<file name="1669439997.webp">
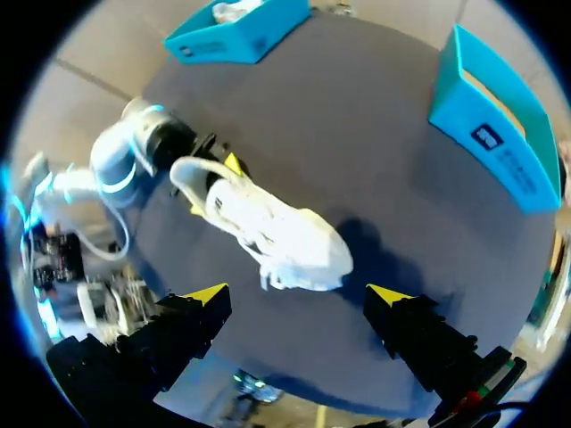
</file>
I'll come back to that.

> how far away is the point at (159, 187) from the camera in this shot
37.0 cm.
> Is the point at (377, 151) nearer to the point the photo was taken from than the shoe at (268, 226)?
No.
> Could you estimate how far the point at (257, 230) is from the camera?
21.8 cm.
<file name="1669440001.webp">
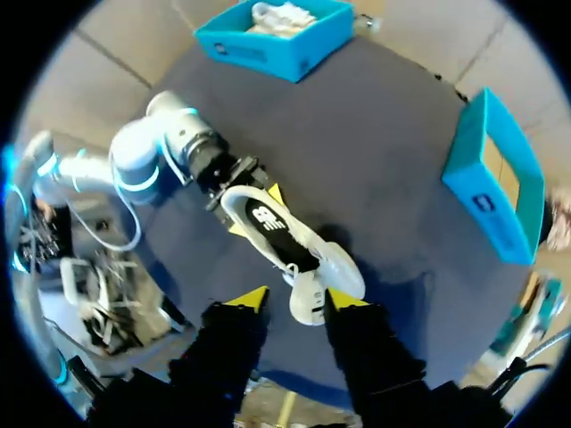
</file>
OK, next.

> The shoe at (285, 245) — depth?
32.6 cm.
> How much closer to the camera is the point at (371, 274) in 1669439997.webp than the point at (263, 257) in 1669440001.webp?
8.8 cm.
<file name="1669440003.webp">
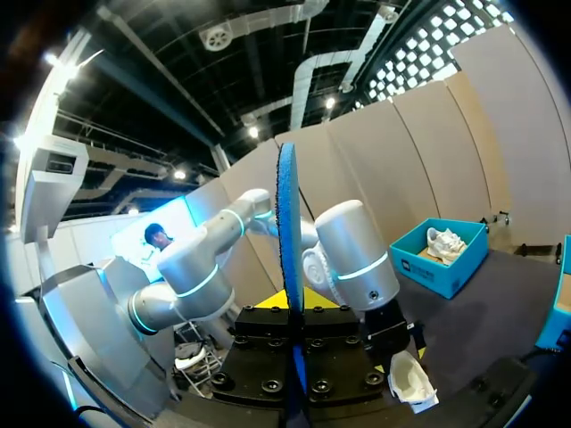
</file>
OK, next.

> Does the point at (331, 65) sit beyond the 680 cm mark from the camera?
No.
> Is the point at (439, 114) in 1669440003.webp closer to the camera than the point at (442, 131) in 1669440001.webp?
No.
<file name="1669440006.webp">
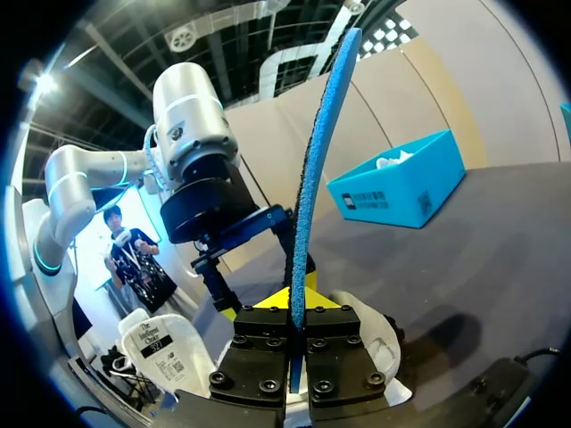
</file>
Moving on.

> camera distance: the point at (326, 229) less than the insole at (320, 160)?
No.
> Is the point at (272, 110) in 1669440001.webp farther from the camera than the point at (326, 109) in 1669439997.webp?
Yes.
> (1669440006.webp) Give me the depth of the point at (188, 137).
15.6 cm.
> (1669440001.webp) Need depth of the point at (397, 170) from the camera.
34.5 cm.
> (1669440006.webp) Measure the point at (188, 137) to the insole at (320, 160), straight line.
15.9 cm.
